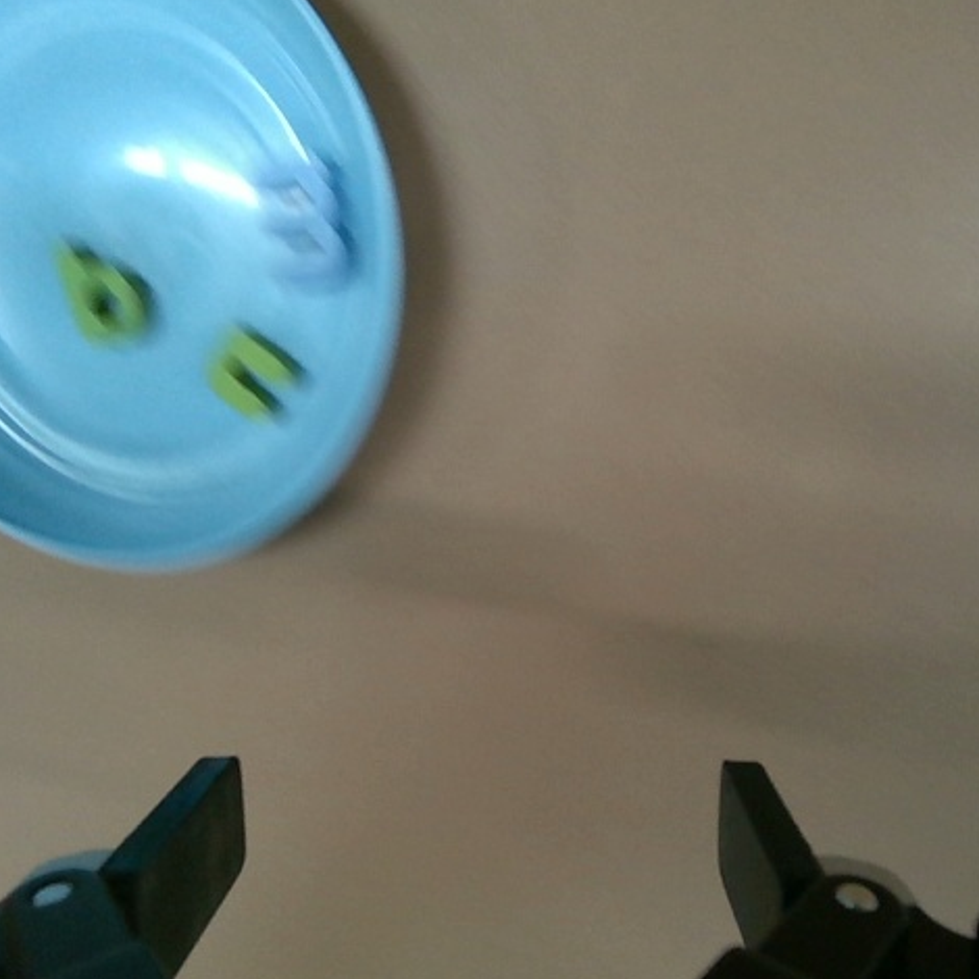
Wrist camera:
In the left-right direction, how far is the blue plate located at (134,263) from the fingers in centimetres? Reply in plain English. Answer: Approximately 11.7 cm left.
Does the TCP fall short of the blue plate located at (134,263) after 20 cm along its heading? Answer: no
wrist cam: the blue plate located at (134,263) above or below the jaws' center line, how far
(in centimetres) Reply in plain English. Answer: 13.0 cm up relative to the gripper axis.
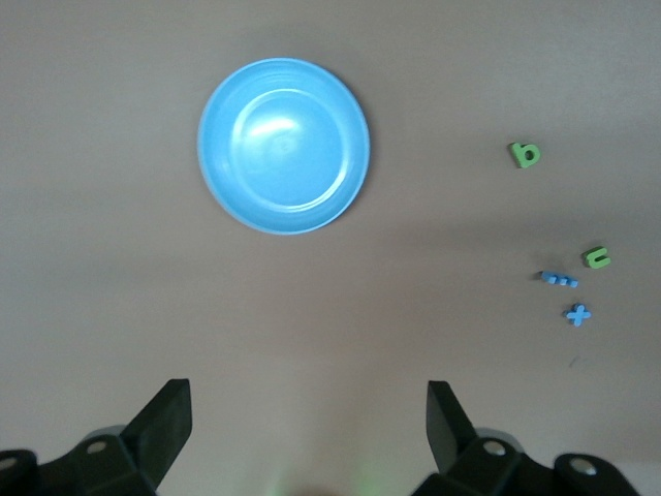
In the left-right direction, how far is the small green letter located at (527,155) from the fingers in centimetres? Reply in plain English. Answer: Approximately 23.9 cm right.
Does the TCP fall short of the blue plate located at (283,138) after 80 cm along its heading? Answer: no
wrist cam: the small green letter located at (527,155) above or below the jaws' center line, how far
(in centimetres) Reply in plain English. Answer: 14.9 cm up relative to the gripper axis.
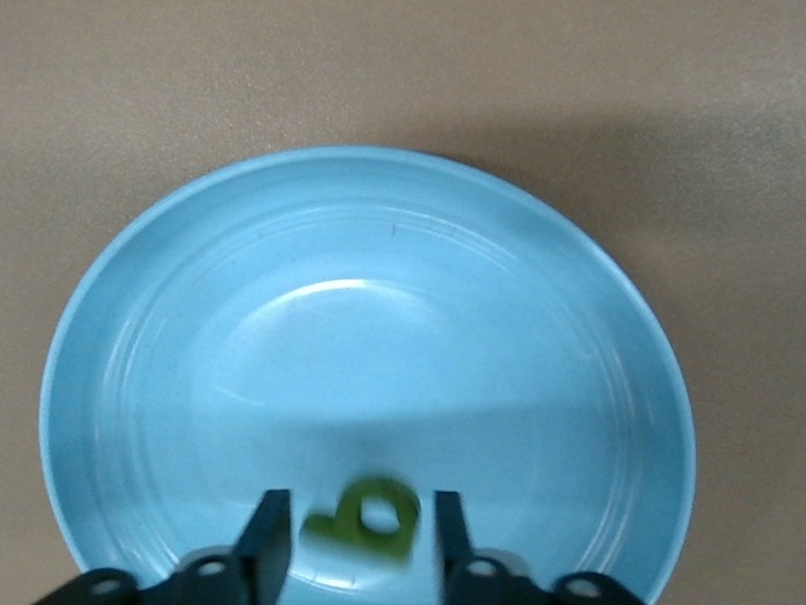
In the left-right direction, how far is the blue plate located at (324,317) from the fingers in centimetres? Reply in plain English. Answer: Approximately 1.2 cm left.
wrist cam: the blue plate located at (324,317) above or below the jaws' center line, how far
(in centimetres) Reply in plain English. Answer: 6.4 cm up relative to the gripper axis.
